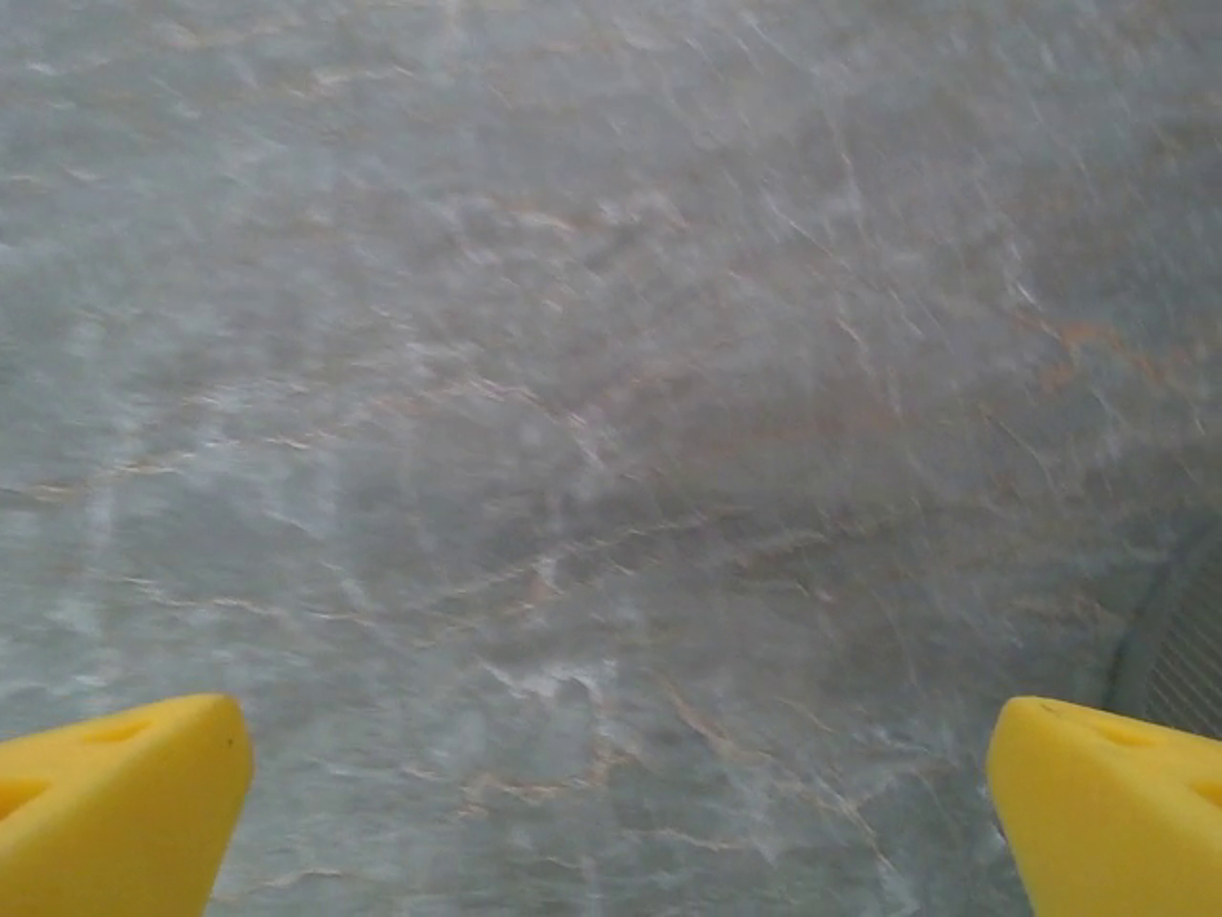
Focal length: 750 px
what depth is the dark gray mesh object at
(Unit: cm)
About 17.6 centimeters from the camera.
